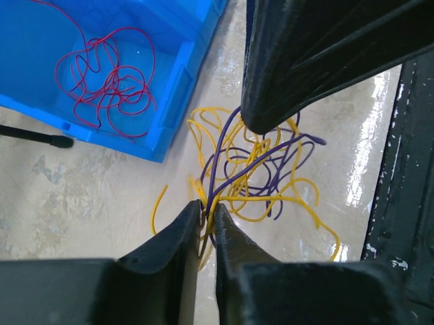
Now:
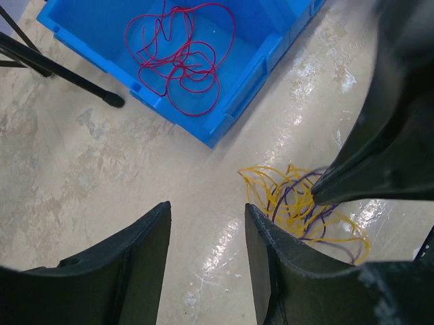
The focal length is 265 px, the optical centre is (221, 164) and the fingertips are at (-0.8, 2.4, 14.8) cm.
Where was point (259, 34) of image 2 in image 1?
[174, 46]
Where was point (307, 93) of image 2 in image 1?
[236, 86]
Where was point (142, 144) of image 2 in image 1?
[100, 176]
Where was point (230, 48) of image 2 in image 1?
[154, 64]
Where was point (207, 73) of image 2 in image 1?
[141, 93]
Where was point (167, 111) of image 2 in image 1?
[103, 141]
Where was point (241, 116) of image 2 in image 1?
[182, 124]
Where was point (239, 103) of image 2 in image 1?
[175, 113]
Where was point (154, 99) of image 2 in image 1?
[85, 134]
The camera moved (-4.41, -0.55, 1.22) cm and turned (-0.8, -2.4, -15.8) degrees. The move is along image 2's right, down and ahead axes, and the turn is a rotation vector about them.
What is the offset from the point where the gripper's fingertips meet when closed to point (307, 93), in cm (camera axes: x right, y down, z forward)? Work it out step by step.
Same point in image 1: (236, 86)
Lens distortion: small
Corrected for the turn = (236, 86) rotated by (0.8, 2.4, 15.8) degrees = (269, 90)
Parallax in x = 269 - 307 = -38 px
Pixels from centre = 269 - 221 = 48 px
Depth = (focal length × move right - pixels from centre × move ahead) / parallax = (265 × (-4.41) - 48 × 1.22) / (-38) = (-1168.65 - 58.56) / (-38) = -1227.21 / (-38) = 32.3 cm
Right of the camera = (x - centre x) × depth / focal length = (307 - 221) × 32.3 / 265 = 10.5 cm
Down from the camera = (y - centre y) × depth / focal length = (93 - 164) × 32.3 / 265 = -8.7 cm
Offset = (right, down, depth) - fingertips = (10.5, -8.7, 32.3) - (-0.8, 2.4, 14.8) = (11.3, -11.1, 17.5) cm
Between the fingers? no
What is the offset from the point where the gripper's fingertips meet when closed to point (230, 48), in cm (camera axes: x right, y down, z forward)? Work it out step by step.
Same point in image 1: (154, 64)
Lens distortion: small
Corrected for the turn = (154, 64) rotated by (0.8, 2.4, 15.8) degrees = (195, 48)
Parallax in x = 195 - 230 = -35 px
Pixels from centre = 195 - 221 = -26 px
Depth = (focal length × move right - pixels from centre × move ahead) / parallax = (265 × (-4.41) - (-26) × 1.22) / (-35) = (-1168.65 - (-31.72)) / (-35) = -1136.93 / (-35) = 32.5 cm
Right of the camera = (x - centre x) × depth / focal length = (230 - 221) × 32.5 / 265 = 1.1 cm
Down from the camera = (y - centre y) × depth / focal length = (48 - 164) × 32.5 / 265 = -14.2 cm
Offset = (right, down, depth) - fingertips = (1.1, -14.2, 32.5) - (-0.8, 2.4, 14.8) = (1.9, -16.6, 17.7) cm
Between the fingers? no
